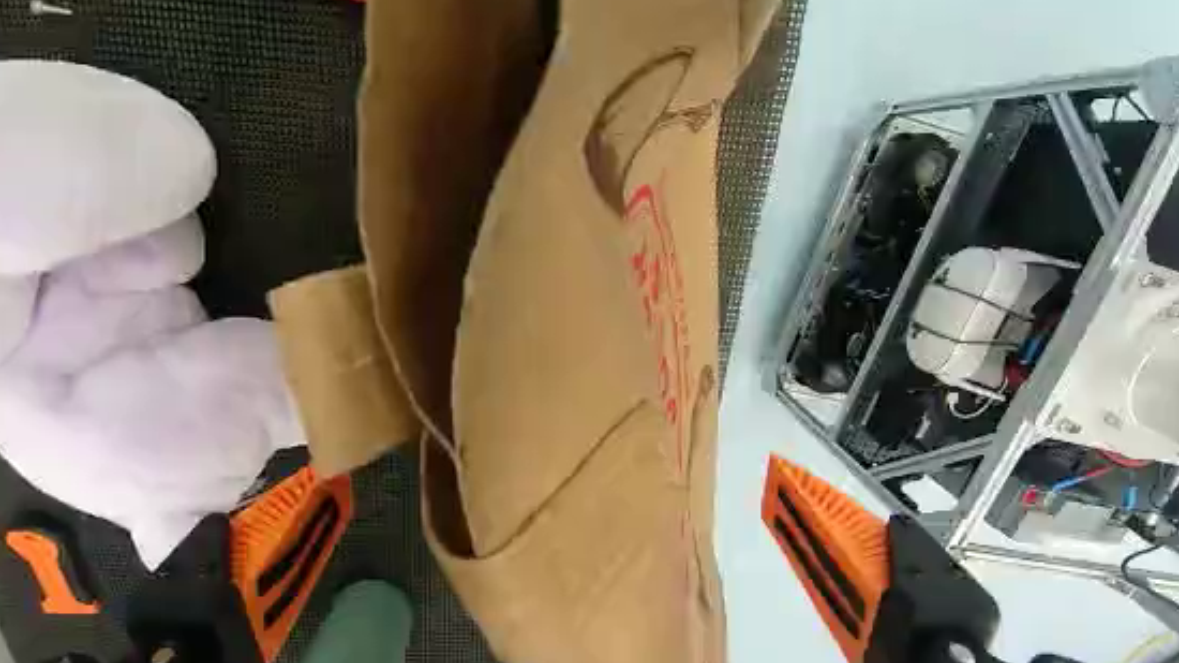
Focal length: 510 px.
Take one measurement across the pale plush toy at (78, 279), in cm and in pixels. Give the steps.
True span ≈ 21.1 cm
Opposite edges: (78, 65), (78, 507)
Apparent span = 507 - 65 = 442 px
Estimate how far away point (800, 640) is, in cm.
137.1
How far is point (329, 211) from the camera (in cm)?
34.4
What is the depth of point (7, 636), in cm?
45.2
